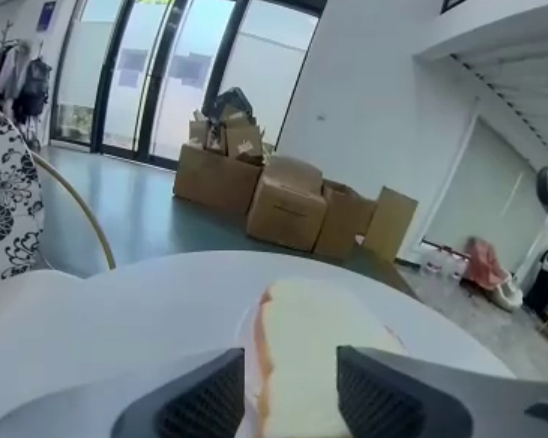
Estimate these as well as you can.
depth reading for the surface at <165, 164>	296 centimetres
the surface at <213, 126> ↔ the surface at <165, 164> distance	121 centimetres
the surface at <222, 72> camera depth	258 centimetres
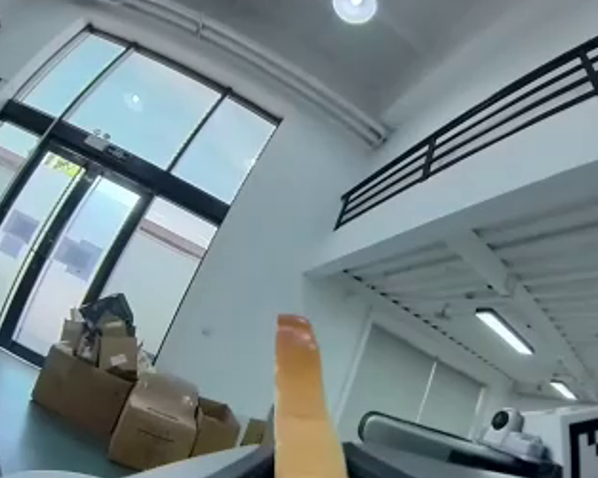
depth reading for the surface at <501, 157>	163 centimetres
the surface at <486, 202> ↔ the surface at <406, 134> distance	263 centimetres
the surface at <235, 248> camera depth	341 centimetres
